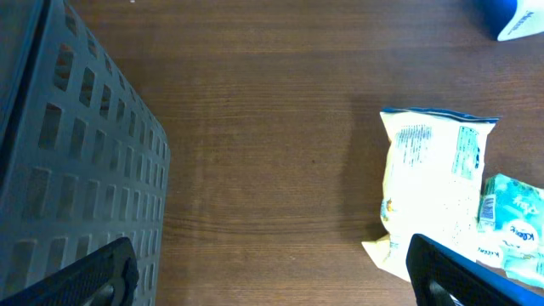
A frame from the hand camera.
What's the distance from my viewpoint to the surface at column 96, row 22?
46.3 cm.
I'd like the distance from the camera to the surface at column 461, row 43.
41.8 cm.
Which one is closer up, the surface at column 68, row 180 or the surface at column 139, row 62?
The surface at column 68, row 180.
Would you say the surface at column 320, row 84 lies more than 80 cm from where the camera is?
No.
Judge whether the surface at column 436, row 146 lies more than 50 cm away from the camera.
No.
